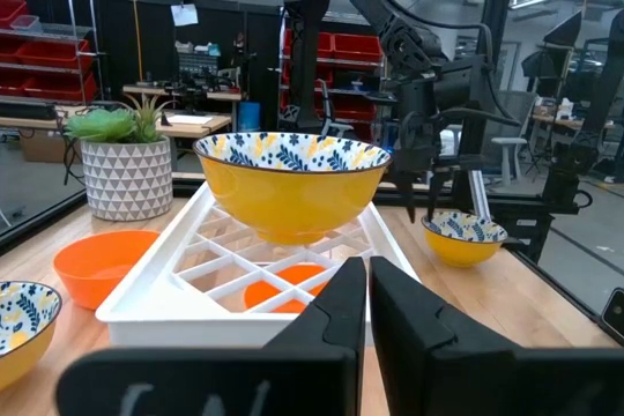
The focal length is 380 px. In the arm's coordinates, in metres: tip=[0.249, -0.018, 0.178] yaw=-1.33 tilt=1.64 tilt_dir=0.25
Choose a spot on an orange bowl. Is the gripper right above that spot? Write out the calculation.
Orange bowl: pixel (96, 260)
Going straight down, the gripper lands: below the image
Gap right in the image ~ -0.275 m
Gap up in the image ~ 0.297 m
Image right, in the arm's axes = (cos(yaw), sin(yaw)) = (cos(-1.33), sin(-1.33)) = (0.238, -0.971)
Image up, in the arm's axes = (-sin(yaw), cos(yaw)) = (0.971, 0.238)
Move = gap right * image right + gap up * image up = -0.275 * (0.238, -0.971) + 0.297 * (0.971, 0.238) = (0.223, 0.338) m
Target = tip + move = (0.249, -0.018) + (0.223, 0.338) = (0.472, 0.320) m
Distance to move = sqrt(0.223**2 + 0.338**2) = 0.405 m
Lined up (within 0.02 m)? 0.405 >= 0.02, so no
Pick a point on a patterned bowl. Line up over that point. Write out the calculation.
Patterned bowl: pixel (459, 240)
Going straight down, the gripper lands: below the image
Gap right in the image ~ 0.167 m
Gap up in the image ~ 0.374 m
Image right, in the arm's axes = (cos(yaw), sin(yaw)) = (cos(-1.33), sin(-1.33)) = (0.238, -0.971)
Image up, in the arm's axes = (-sin(yaw), cos(yaw)) = (0.971, 0.238)
Move = gap right * image right + gap up * image up = 0.167 * (0.238, -0.971) + 0.374 * (0.971, 0.238) = (0.403, -0.073) m
Target = tip + move = (0.249, -0.018) + (0.403, -0.073) = (0.652, -0.091) m
Distance to move = sqrt(0.403**2 + (-0.073)**2) = 0.410 m
Lined up already (within 0.02 m)? 0.410 >= 0.02, so no
